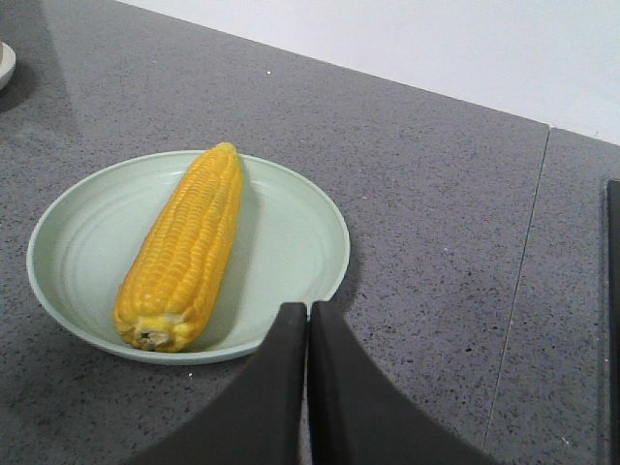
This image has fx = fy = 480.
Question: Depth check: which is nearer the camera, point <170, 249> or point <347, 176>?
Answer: point <170, 249>

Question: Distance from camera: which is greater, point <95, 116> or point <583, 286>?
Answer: point <95, 116>

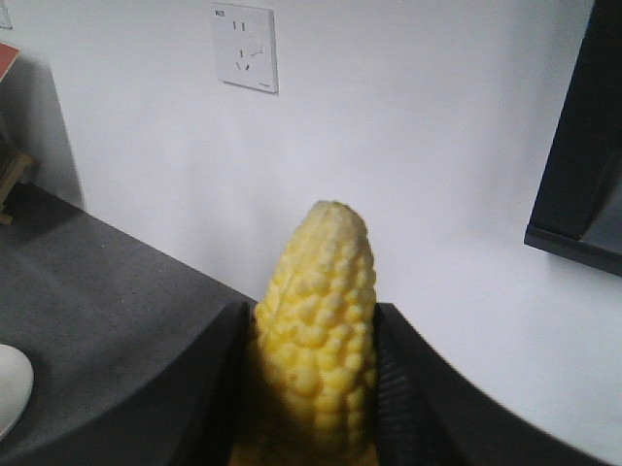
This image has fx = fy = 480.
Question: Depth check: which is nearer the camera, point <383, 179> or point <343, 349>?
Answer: point <343, 349>

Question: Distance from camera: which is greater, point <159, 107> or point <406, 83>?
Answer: point <159, 107>

